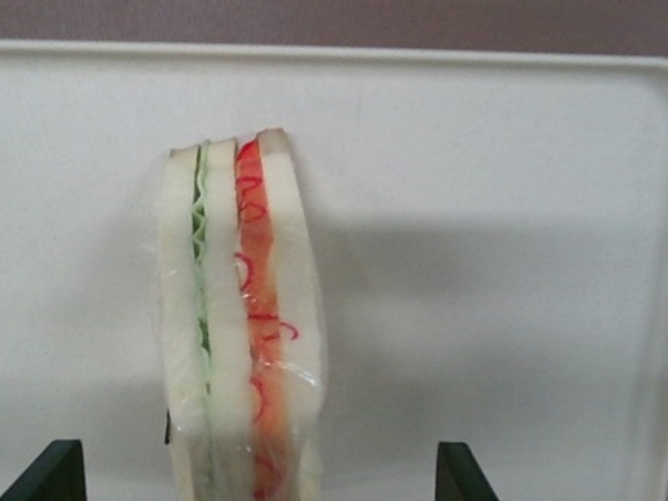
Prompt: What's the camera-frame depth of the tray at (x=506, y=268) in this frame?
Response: About 10.1 inches.

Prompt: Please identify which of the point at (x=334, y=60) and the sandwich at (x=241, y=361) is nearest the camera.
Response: The sandwich at (x=241, y=361).

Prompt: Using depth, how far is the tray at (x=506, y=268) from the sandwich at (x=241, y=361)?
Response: About 5.2 inches.

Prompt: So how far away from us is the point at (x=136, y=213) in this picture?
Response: About 9.3 inches.

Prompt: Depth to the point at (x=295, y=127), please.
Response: About 9.3 inches.

